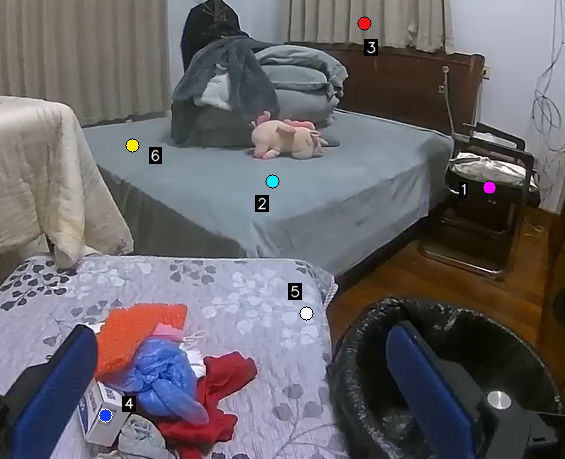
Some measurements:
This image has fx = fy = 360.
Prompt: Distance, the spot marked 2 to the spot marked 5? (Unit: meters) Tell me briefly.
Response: Around 0.71 meters, point to point.

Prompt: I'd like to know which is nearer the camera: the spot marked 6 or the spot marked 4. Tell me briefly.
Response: The nearer one is the spot marked 4.

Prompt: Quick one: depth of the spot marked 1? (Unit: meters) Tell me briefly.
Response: Looks like 1.41 meters.

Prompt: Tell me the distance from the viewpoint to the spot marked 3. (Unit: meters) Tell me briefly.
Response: It's about 2.36 meters away.

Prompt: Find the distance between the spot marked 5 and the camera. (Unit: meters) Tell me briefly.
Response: Approximately 0.53 meters.

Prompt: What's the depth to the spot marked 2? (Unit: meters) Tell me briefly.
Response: Estimated at 1.18 meters.

